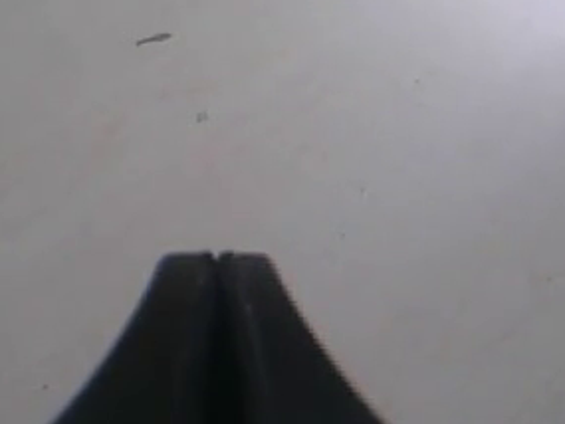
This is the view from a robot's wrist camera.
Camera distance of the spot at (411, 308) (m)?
0.346m or so.
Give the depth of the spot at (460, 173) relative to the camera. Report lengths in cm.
The camera is 37.2cm from the spot at (460, 173).
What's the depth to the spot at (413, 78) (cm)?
Looks like 37.6cm.
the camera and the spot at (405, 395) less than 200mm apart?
No.
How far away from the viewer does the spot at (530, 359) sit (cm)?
Its depth is about 36.0cm.
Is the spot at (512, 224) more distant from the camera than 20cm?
Yes.
